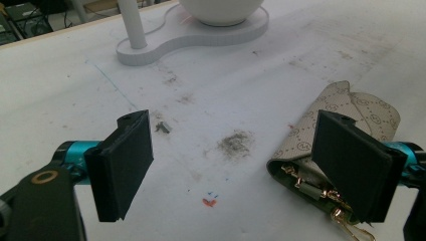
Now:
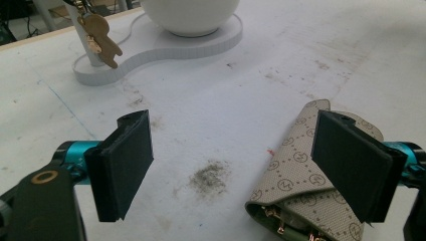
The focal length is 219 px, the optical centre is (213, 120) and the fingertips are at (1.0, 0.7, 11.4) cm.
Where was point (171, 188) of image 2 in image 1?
[201, 149]
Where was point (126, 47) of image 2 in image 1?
[161, 34]
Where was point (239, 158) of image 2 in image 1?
[262, 129]
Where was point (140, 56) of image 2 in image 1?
[173, 42]
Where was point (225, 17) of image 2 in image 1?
[252, 9]
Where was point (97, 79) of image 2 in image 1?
[137, 60]
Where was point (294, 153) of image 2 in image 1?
[313, 122]
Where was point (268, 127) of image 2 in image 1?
[290, 105]
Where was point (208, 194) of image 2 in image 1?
[234, 156]
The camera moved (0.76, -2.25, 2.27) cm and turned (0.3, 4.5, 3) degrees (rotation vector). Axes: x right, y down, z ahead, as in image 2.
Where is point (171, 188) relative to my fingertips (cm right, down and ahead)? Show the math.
Same point in image 1: (201, 149)
Lens distortion: small
Corrected for the turn = (201, 149) rotated by (-0.3, -4.5, -3) degrees = (185, 151)
Disparity in y = 151 - 188 = -37 px
Pixels from centre = 151 - 120 = 31 px
Depth = (focal length * move down - pixels from centre * move ahead) / disparity = (219 * (-2.25) - 31 * 2.27) / (-37) = (-492.75 - 70.37) / (-37) = -563.12 / (-37) = 15.2 cm
Right of the camera = (x - centre x) * depth / focal length = (171 - 213) * 15.2 / 219 = -2.9 cm
Down from the camera = (y - centre y) * depth / focal length = (188 - 120) * 15.2 / 219 = 4.7 cm
Offset = (right, down, depth) - fingertips = (-2.9, 4.7, 15.2) - (1.0, 0.7, 11.4) = (-3.9, 4.0, 3.8) cm
Between the fingers? no
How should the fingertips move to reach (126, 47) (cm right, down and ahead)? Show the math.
Same point in image 1: (161, 34)
Lens distortion: small
Corrected for the turn = (161, 34) rotated by (-0.3, -4.5, -3) degrees = (138, 37)
Disparity in x = 138 - 126 = 12 px
Pixels from centre = 138 - 213 = -75 px
Depth = (focal length * move right - pixels from centre * move ahead) / disparity = (219 * 0.76 - (-75) * 2.27) / 12 = (166.44 - (-170.25)) / 12 = 336.69 / 12 = 28.1 cm
Right of the camera = (x - centre x) * depth / focal length = (126 - 213) * 28.1 / 219 = -11.2 cm
Down from the camera = (y - centre y) * depth / focal length = (47 - 120) * 28.1 / 219 = -9.4 cm
Offset = (right, down, depth) - fingertips = (-11.2, -9.4, 28.1) - (1.0, 0.7, 11.4) = (-12.2, -10.1, 16.7) cm
Between the fingers? no
